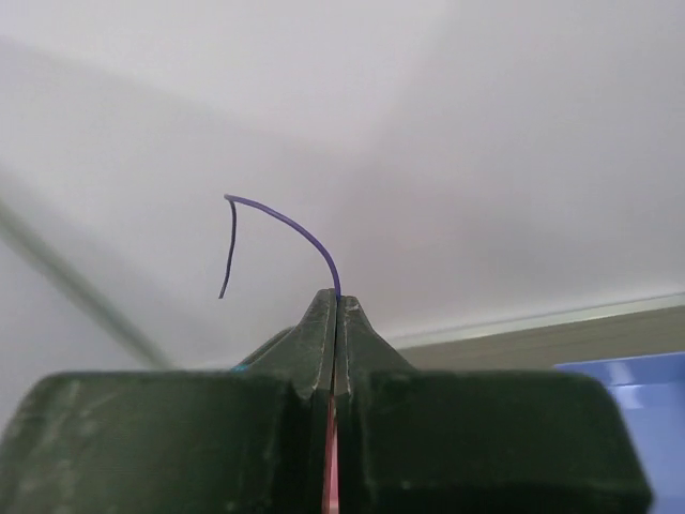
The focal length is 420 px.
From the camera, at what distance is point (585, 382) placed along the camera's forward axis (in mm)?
34

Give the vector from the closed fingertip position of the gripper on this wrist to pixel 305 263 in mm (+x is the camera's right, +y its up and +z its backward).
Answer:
(-67, 4, -607)

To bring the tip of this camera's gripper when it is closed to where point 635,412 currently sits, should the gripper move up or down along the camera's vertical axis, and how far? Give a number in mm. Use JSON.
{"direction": "down", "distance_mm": 200}

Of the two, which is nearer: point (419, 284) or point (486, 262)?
point (486, 262)

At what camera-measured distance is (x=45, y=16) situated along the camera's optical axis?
1.728ft

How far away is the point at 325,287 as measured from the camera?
0.788m

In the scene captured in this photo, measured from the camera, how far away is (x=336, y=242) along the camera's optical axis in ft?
2.344

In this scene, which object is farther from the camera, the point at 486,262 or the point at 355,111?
the point at 486,262

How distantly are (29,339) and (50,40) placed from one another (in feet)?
1.686

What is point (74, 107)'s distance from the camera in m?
0.603

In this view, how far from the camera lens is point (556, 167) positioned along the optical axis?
22.96 inches

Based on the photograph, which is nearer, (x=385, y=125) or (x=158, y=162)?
(x=385, y=125)

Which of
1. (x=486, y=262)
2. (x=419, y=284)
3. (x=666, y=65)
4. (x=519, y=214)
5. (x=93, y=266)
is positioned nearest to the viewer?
(x=666, y=65)

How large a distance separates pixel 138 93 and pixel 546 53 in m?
0.534

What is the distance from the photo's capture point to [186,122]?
1.970ft

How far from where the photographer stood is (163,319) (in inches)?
35.78

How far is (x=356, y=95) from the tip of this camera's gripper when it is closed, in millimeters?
462

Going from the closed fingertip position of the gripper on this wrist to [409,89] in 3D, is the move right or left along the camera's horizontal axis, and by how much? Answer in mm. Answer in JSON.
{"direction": "right", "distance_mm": 87}

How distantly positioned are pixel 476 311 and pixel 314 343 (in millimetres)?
740

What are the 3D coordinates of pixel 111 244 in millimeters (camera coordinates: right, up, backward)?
(-433, 22, -777)

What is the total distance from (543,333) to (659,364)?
0.595 ft

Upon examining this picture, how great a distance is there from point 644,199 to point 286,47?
0.544 meters

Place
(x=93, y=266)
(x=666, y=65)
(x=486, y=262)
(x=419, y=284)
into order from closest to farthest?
1. (x=666, y=65)
2. (x=486, y=262)
3. (x=419, y=284)
4. (x=93, y=266)

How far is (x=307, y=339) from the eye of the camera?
98mm

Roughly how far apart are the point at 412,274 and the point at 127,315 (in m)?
0.625

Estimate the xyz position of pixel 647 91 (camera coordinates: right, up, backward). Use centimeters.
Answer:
(37.0, 20.1, -50.6)

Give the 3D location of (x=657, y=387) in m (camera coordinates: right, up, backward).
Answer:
(0.448, -0.186, -0.592)
